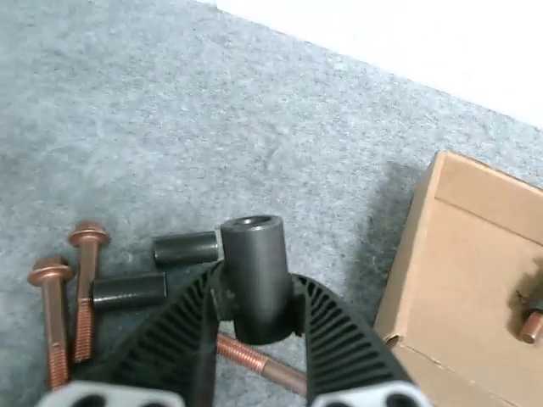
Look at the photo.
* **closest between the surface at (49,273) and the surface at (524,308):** The surface at (49,273)
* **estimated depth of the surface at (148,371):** 8.0 centimeters
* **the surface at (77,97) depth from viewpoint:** 28.9 centimeters
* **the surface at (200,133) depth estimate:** 28.9 centimeters
